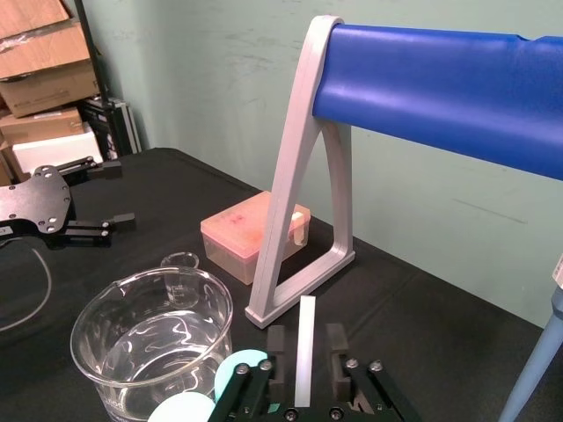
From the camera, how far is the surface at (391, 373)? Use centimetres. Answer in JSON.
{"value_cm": 30.9}
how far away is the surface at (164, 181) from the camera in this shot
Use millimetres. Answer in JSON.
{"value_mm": 633}
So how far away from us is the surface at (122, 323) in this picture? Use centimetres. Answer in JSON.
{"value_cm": 24.7}
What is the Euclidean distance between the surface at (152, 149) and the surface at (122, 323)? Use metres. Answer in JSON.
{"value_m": 0.590}
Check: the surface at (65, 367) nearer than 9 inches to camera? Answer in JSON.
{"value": false}
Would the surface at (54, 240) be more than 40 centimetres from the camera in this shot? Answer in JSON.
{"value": false}
